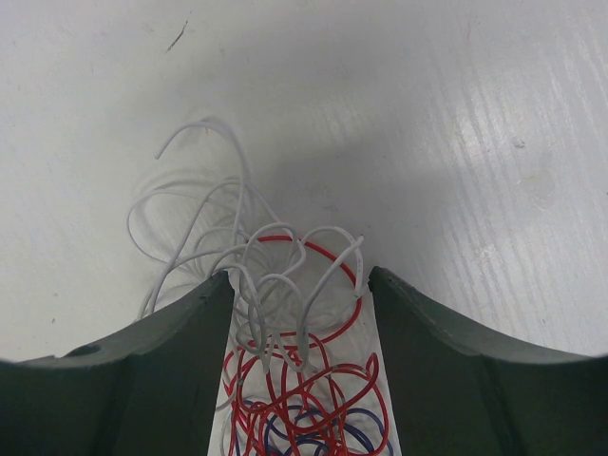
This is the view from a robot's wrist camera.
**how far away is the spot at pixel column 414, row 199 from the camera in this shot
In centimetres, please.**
14.2 cm

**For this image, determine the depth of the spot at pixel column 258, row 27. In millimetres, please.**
139 mm

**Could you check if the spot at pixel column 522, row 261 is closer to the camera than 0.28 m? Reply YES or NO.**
YES

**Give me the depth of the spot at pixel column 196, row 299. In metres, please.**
0.110 m

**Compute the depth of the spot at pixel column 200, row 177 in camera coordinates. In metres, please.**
0.159 m

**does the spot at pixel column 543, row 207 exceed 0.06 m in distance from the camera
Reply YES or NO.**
YES

